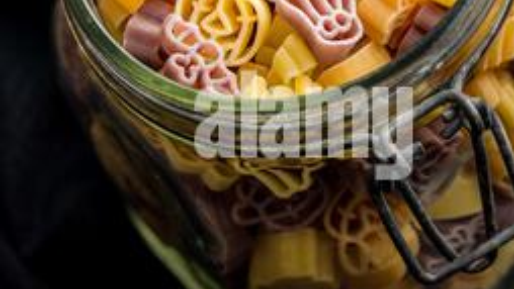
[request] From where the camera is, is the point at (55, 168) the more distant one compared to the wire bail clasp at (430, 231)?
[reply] Yep.
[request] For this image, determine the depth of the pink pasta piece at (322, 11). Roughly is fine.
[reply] About 41 centimetres.
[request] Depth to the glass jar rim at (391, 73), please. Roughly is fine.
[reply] Around 40 centimetres.
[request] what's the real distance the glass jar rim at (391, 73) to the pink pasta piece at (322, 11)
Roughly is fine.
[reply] Roughly 2 centimetres.
